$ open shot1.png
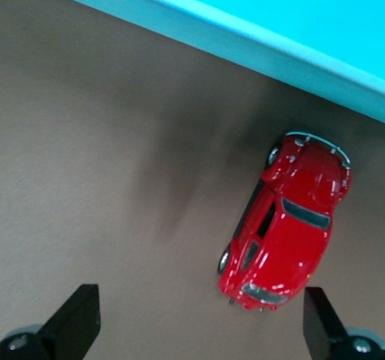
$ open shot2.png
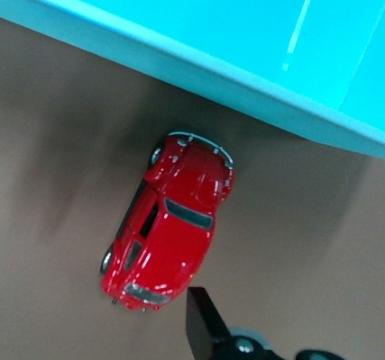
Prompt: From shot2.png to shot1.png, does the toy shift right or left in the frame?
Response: right

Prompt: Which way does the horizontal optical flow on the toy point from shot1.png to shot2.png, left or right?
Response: left

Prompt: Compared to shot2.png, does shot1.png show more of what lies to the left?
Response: yes

